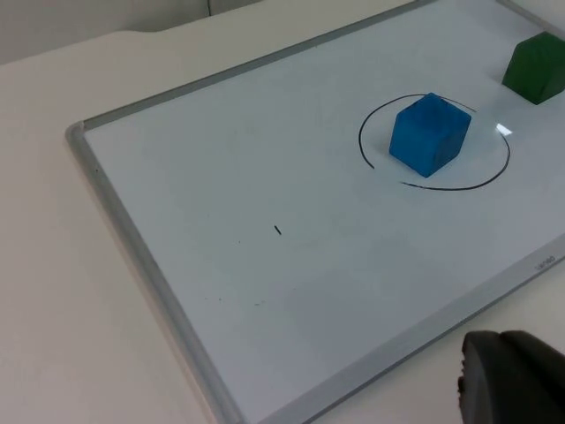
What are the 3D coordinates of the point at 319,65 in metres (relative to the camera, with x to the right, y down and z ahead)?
(0.039, -0.184, 0.640)

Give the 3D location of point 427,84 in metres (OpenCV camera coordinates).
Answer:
(0.161, -0.156, 0.617)

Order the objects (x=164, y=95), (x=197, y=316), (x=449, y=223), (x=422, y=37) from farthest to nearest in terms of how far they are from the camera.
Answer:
1. (x=422, y=37)
2. (x=164, y=95)
3. (x=449, y=223)
4. (x=197, y=316)

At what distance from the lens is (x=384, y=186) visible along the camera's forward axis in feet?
1.69

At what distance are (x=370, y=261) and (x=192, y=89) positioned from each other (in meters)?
0.30

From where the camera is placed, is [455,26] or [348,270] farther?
[455,26]

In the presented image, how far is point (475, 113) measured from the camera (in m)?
0.58

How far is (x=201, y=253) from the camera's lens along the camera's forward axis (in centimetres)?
46.7

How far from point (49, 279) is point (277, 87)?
0.32 meters

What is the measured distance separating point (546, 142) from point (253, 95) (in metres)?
0.31

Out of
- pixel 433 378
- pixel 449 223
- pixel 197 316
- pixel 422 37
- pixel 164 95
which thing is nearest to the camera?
pixel 433 378

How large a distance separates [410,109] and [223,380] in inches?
11.61

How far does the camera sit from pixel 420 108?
50.8 cm

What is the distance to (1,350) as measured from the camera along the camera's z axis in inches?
16.21

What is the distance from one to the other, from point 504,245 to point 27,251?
0.41 metres

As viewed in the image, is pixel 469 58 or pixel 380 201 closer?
pixel 380 201

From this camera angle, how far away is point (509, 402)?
0.285ft

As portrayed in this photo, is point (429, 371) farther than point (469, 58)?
No

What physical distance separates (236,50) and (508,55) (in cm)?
32.8

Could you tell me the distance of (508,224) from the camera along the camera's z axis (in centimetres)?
48.6

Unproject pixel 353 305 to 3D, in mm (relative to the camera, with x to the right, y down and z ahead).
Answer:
(54, 67, 434)

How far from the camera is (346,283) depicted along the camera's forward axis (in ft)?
1.47

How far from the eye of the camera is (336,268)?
1.497 ft
